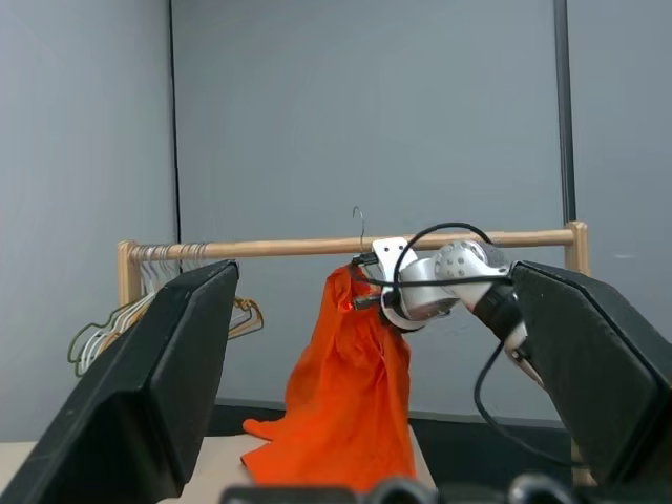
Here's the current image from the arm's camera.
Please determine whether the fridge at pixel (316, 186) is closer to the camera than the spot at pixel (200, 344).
I can't see the fridge here.
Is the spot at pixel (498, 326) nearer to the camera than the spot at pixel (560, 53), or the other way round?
The closer one is the spot at pixel (498, 326).
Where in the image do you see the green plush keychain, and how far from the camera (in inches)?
This photo doesn't show any green plush keychain.
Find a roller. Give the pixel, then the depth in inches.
I can't spot any roller.
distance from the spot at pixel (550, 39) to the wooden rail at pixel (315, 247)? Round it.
Around 37 inches, point to point.
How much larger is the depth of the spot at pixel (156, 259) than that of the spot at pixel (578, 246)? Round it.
Something like 6 inches.
